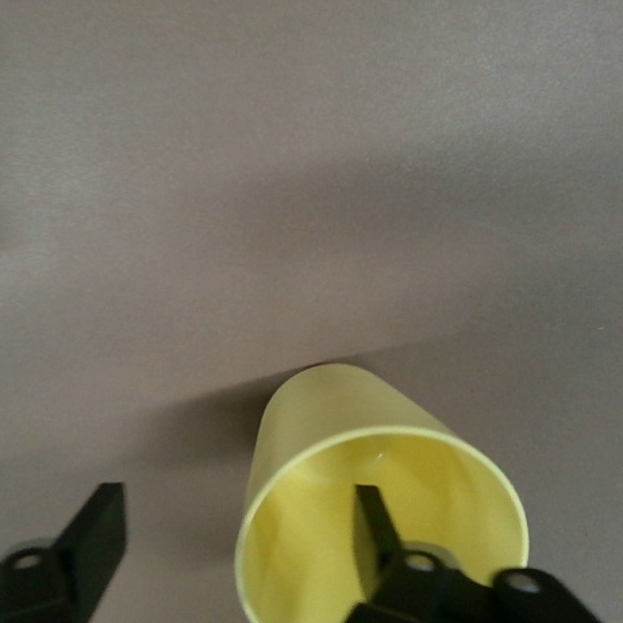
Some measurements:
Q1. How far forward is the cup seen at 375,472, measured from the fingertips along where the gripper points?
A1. 51 mm

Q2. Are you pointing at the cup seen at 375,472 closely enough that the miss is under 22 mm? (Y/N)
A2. N

